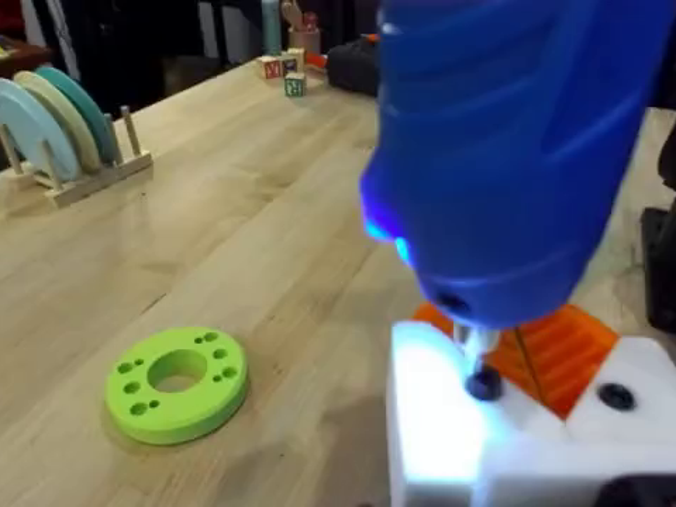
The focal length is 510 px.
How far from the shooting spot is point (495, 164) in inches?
3.02

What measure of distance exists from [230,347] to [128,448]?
0.09 metres

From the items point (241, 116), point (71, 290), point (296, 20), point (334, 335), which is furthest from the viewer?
point (296, 20)

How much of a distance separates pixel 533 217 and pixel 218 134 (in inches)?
27.20

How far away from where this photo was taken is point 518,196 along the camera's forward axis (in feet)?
0.26

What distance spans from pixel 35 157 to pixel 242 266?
27.5 centimetres

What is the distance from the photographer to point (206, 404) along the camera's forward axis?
12.70 inches

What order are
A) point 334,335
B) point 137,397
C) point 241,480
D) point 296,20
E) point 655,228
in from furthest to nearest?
point 296,20 > point 655,228 > point 334,335 > point 137,397 > point 241,480

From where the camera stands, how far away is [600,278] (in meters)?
0.46

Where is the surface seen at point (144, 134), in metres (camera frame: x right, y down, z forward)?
(-0.263, -0.162, 0.721)

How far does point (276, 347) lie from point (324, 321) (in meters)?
0.04

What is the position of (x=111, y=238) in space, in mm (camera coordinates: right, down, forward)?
(-218, -14, 512)

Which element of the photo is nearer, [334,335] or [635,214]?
[334,335]

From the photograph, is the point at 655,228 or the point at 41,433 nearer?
the point at 41,433

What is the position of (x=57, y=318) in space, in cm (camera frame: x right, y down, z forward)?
(-22.0, 5.2, 41.8)

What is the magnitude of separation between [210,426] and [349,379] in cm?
9.8

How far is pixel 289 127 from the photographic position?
2.448 feet

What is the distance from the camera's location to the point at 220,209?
558 millimetres

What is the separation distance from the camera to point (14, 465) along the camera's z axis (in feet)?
1.03

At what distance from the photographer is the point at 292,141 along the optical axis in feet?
2.32

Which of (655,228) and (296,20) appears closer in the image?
(655,228)

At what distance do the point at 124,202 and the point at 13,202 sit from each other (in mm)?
114

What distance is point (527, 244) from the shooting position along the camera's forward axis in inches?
3.34
